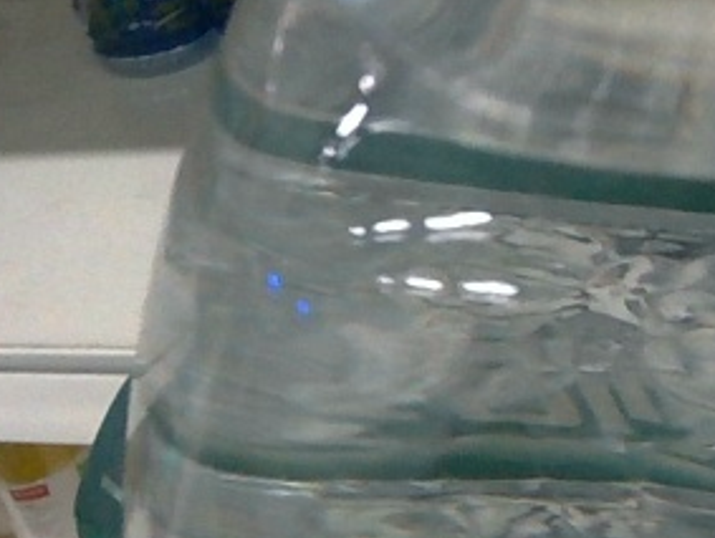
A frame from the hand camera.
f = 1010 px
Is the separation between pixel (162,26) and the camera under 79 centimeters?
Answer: yes
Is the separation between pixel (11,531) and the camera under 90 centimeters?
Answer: yes
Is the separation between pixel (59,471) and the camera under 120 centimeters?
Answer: yes
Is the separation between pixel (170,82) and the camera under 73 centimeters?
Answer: yes
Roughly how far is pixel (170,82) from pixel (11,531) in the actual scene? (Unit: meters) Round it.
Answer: Roughly 0.34 meters.
